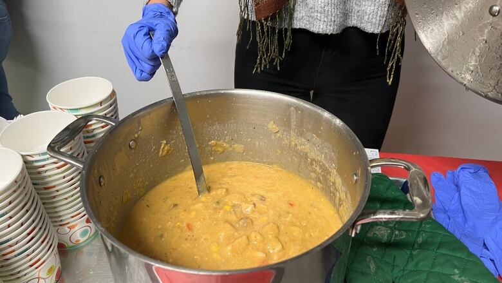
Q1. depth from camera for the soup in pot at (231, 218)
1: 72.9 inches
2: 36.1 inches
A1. 2

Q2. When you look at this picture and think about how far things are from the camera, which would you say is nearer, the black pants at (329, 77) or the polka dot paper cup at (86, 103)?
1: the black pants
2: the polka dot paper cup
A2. 2

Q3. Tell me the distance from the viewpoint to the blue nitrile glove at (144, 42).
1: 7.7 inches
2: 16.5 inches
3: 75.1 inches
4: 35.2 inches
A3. 4

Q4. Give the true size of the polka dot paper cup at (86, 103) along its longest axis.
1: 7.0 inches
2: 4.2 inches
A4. 2

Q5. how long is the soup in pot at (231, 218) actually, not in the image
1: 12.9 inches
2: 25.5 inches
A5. 1

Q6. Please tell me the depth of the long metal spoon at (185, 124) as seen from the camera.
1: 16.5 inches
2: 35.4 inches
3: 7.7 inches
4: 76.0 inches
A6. 2

